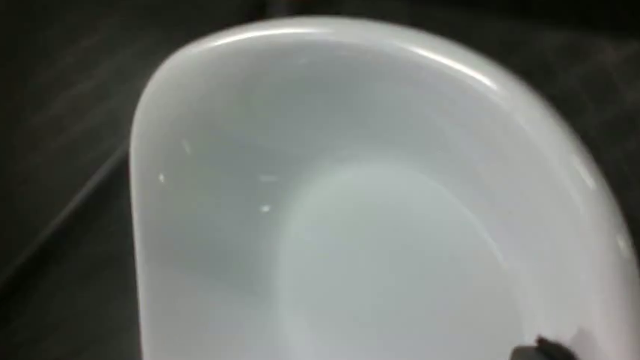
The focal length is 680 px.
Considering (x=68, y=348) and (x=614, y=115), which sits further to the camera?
(x=68, y=348)

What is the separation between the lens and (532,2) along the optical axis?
180 mm

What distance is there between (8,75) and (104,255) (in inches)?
2.85

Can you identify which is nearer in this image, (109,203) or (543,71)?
(543,71)

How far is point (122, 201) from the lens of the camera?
22.6cm

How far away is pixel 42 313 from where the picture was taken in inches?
9.37

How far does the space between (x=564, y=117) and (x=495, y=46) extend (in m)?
0.026

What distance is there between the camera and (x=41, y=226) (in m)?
0.238

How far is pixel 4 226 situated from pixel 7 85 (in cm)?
5.0

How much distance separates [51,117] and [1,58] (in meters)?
0.030

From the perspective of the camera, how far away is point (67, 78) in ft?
0.762

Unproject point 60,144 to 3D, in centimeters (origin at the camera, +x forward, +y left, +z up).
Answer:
(23.4, 8.9, 1.2)

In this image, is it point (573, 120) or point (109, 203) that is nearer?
point (573, 120)

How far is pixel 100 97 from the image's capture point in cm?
22.8

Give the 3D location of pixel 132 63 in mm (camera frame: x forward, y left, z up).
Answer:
(223, 61, 37)

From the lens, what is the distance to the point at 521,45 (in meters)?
0.181

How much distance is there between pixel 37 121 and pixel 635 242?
0.193 meters

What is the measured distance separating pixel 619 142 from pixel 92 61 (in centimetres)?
16.4

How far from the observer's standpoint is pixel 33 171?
23.8 cm

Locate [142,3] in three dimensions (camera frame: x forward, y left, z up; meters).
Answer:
(0.221, 0.057, 0.056)

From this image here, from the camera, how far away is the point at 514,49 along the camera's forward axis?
182 millimetres
